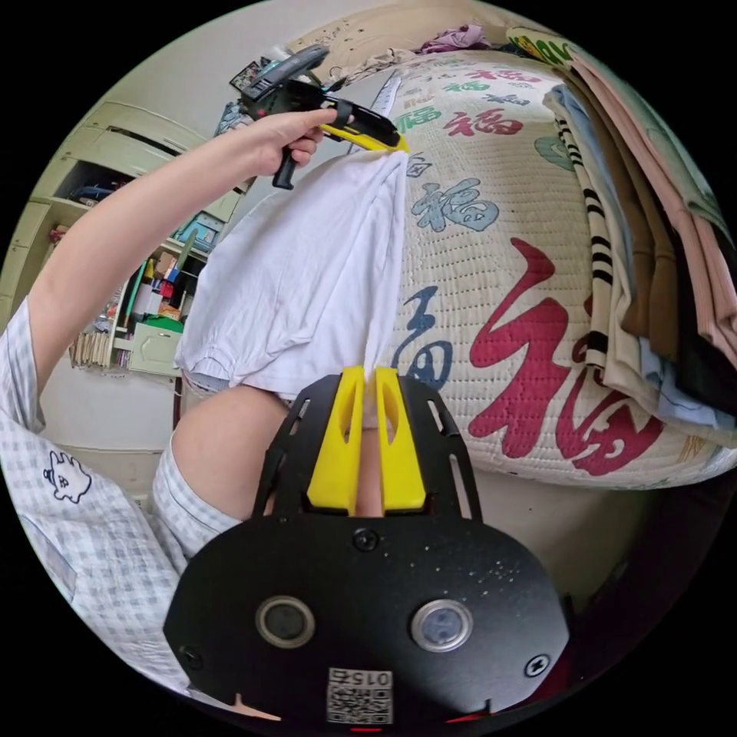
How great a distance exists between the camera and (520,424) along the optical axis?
0.153 m

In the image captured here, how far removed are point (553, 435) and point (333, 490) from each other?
0.181 metres

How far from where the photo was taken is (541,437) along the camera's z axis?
14.5 centimetres

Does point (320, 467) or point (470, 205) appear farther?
point (470, 205)

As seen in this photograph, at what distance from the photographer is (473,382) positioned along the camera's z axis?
0.168 m

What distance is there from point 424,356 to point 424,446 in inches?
4.87

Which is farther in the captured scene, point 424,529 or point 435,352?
point 435,352

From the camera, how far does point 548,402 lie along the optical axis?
0.455 feet

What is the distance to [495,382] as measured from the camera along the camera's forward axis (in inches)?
6.26

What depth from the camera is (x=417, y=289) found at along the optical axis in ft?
0.657

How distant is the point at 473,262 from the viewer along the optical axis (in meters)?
0.173

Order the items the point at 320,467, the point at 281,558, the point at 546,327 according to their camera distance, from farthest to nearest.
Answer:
the point at 546,327, the point at 320,467, the point at 281,558

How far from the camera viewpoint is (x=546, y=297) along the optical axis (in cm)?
14.3

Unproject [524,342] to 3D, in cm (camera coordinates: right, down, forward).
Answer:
(12.2, -2.8, 14.9)

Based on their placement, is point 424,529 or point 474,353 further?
point 474,353

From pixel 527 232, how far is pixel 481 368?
148 mm

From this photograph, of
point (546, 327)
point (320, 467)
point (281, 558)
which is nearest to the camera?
point (281, 558)

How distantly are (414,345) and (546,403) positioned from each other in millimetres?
126

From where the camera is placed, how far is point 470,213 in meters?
0.175

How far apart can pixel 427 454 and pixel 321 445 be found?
0.126ft

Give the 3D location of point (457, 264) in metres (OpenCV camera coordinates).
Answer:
(0.080, -0.107, 0.181)

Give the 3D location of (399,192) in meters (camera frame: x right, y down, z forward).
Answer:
(0.035, -0.241, 0.223)

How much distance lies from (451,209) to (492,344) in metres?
0.158
